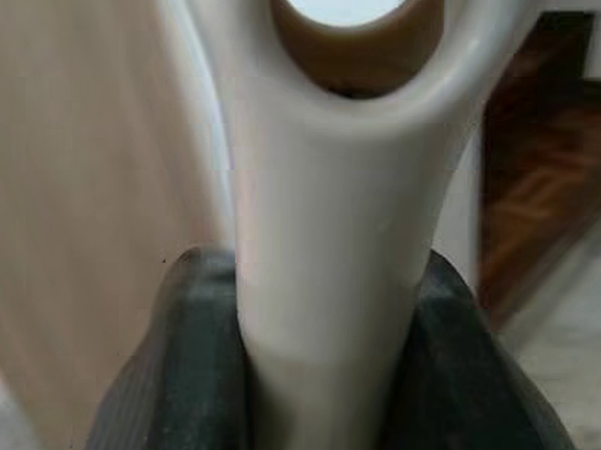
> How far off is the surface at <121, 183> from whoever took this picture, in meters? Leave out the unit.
0.927
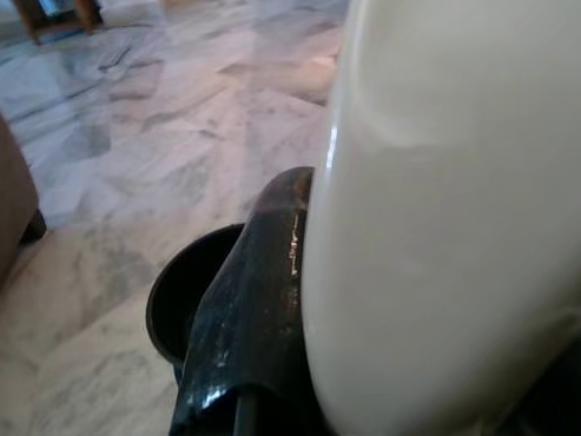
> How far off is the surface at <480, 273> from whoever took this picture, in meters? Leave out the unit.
0.065
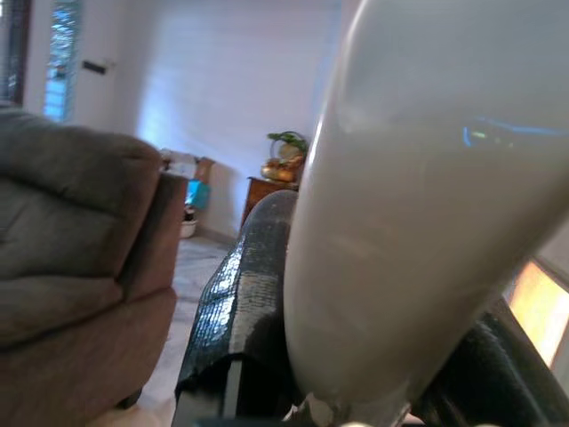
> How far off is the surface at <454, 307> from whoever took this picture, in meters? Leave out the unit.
0.071
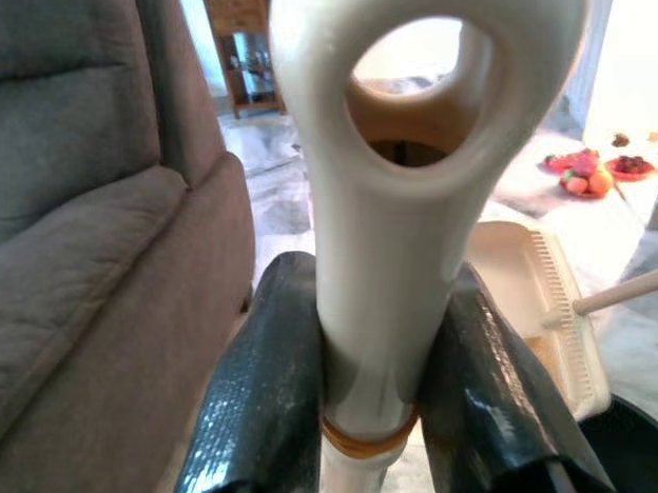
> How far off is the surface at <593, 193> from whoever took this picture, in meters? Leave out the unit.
1.437
